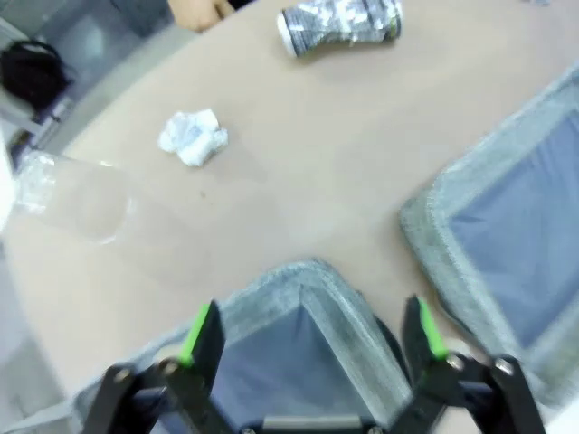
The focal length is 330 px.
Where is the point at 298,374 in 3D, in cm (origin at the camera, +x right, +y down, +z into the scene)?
(0.4, 13.7, 27.3)

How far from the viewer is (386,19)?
248mm

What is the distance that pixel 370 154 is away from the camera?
285 millimetres

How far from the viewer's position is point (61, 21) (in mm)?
1563

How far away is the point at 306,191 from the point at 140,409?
0.762ft

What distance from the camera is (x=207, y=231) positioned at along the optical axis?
0.989 feet

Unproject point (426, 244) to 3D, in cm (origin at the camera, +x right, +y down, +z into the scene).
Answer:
(9.3, 1.6, 21.5)

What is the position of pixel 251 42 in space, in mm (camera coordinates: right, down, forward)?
(-45, -191, 314)

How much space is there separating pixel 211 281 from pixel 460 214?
9.14 inches

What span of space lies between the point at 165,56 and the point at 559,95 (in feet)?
5.228

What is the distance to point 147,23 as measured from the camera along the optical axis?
55.41 inches

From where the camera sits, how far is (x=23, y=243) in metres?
0.345

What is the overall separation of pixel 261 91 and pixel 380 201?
0.156 m

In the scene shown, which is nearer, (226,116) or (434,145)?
(434,145)

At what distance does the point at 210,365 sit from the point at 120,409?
0.047m

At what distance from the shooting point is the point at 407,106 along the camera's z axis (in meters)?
0.283

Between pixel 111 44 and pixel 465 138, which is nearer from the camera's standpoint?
pixel 465 138

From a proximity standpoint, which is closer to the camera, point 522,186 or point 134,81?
point 522,186

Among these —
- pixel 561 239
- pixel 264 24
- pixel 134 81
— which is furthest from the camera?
pixel 134 81

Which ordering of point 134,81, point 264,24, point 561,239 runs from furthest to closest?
point 134,81 > point 264,24 > point 561,239

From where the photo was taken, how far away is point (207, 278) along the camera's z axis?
11.71 inches

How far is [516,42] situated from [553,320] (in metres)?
0.302

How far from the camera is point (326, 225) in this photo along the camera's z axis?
285mm
